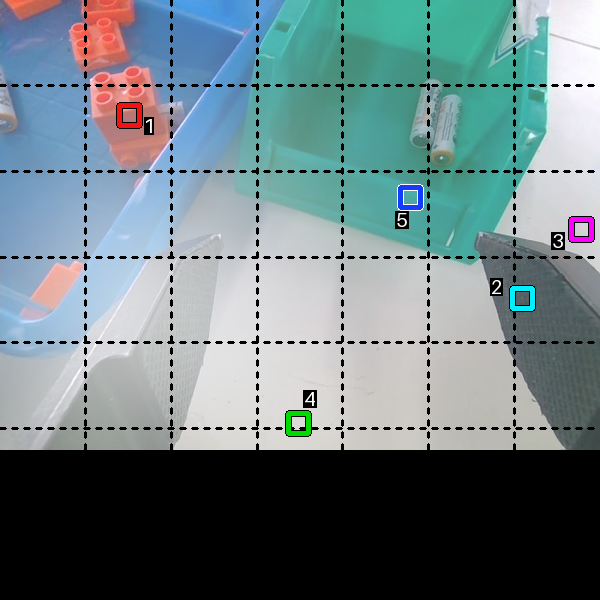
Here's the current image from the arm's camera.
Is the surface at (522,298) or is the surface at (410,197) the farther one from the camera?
surface at (410,197)
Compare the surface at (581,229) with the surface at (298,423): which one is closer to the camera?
surface at (298,423)
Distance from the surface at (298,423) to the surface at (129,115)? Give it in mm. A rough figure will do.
171
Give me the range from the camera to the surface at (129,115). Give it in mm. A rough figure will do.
188
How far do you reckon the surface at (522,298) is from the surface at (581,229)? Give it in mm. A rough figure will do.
197
